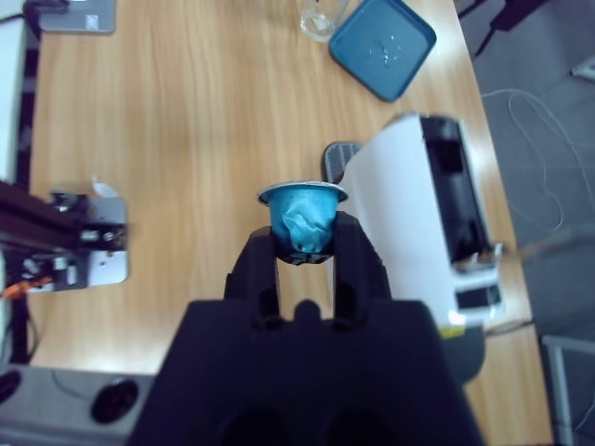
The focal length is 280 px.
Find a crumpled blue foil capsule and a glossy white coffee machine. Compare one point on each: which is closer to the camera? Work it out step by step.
Crumpled blue foil capsule: at (302, 220), depth ≈ 10.5 cm
Glossy white coffee machine: at (423, 209), depth ≈ 25.1 cm
Comparison: 10.5 < 25.1
Closer to the camera: crumpled blue foil capsule
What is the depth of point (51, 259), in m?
0.298
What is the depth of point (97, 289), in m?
0.342
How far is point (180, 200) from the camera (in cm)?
38.8
